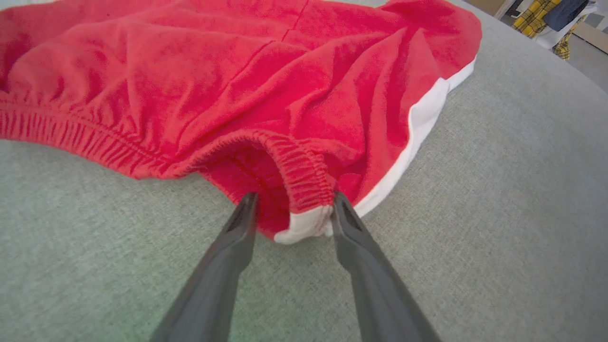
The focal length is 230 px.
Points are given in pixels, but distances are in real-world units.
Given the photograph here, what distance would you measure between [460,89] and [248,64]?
0.674 feet

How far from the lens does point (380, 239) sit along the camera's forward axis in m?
0.13

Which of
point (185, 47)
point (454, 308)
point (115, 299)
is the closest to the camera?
point (115, 299)

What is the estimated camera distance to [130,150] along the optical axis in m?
0.12

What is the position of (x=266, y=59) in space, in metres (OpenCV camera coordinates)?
(-0.025, -0.083, 0.156)

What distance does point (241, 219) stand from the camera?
9.1 centimetres

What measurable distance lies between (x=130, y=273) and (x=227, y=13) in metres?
0.20

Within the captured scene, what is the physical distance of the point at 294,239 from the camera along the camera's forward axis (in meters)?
0.11

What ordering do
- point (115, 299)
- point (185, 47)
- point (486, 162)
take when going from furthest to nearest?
point (486, 162) > point (185, 47) > point (115, 299)

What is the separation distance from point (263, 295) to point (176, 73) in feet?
0.46

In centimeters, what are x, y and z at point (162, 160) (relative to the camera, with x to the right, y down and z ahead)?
(-7.7, -1.1, 12.5)

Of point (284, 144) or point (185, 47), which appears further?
point (185, 47)

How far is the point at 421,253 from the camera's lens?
0.13 meters

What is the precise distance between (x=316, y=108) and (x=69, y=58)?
159 mm

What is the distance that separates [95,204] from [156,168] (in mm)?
33

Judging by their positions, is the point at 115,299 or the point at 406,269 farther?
the point at 406,269

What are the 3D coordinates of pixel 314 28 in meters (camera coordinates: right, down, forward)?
(0.009, -0.130, 0.194)

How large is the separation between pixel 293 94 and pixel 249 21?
8.7cm

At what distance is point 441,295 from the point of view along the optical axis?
0.401 feet

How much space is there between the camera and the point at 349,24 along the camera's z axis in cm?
20.3

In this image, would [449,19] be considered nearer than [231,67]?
No

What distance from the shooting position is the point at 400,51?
0.635ft

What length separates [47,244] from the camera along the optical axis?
9.8cm
